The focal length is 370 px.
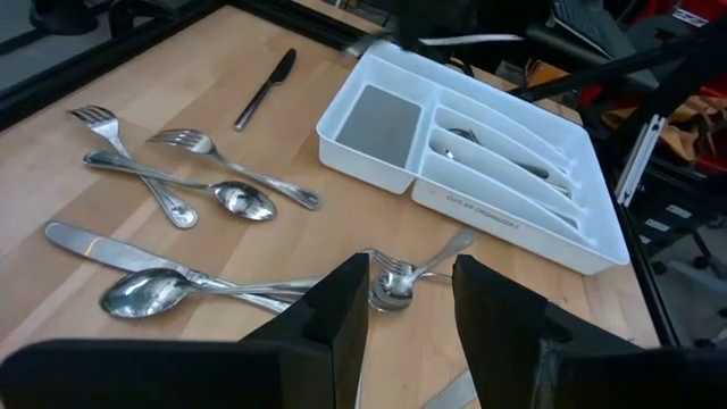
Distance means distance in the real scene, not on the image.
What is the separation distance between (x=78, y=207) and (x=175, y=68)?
0.240 meters

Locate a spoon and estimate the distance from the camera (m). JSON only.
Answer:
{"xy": [148, 292], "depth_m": 0.276}

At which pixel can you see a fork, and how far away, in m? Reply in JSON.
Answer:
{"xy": [408, 268], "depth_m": 0.368}

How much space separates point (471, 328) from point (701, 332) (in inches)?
85.59

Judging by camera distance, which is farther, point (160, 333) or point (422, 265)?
point (422, 265)

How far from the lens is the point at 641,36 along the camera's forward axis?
4.533ft

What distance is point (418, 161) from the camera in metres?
0.431

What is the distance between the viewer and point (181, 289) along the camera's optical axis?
284 mm

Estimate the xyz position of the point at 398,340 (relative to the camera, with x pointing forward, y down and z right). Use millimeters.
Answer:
(317, 114, 27)

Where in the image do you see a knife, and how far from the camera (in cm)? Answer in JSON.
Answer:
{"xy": [97, 247], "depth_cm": 28.9}

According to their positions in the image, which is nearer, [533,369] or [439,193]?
[533,369]

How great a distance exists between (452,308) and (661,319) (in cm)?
27.9

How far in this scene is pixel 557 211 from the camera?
50.6 centimetres

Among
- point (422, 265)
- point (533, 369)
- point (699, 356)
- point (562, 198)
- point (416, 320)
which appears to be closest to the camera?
point (699, 356)

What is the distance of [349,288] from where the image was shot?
0.081m

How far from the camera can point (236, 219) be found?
1.146 ft

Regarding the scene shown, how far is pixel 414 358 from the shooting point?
1.019 ft

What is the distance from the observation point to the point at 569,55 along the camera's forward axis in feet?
2.876

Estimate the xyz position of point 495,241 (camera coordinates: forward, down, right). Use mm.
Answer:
(437, 39, 154)

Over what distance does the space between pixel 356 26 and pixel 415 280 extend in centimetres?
55.7
